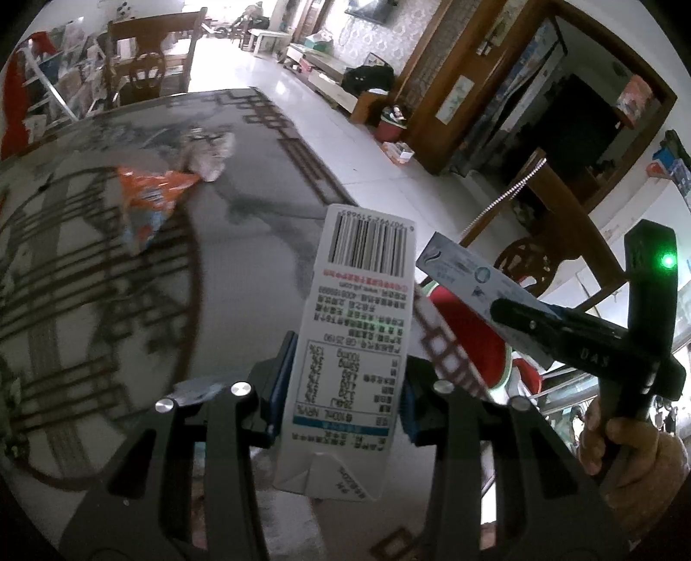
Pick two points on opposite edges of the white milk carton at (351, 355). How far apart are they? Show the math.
True span ≈ 3.8 cm
Endpoints: (296, 345), (406, 365)
Span in the image = sqrt((406 - 296)^2 + (365 - 345)^2) = 112 px
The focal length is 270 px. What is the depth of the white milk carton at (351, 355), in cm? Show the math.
Depth = focal length * true span / span in the image = 270 * 3.8 / 112 = 9.2 cm
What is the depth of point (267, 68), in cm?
271.1
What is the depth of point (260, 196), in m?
0.332
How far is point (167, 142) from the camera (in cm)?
33.1
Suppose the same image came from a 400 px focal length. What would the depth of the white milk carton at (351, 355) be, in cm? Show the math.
Depth = focal length * true span / span in the image = 400 * 3.8 / 112 = 13.6 cm
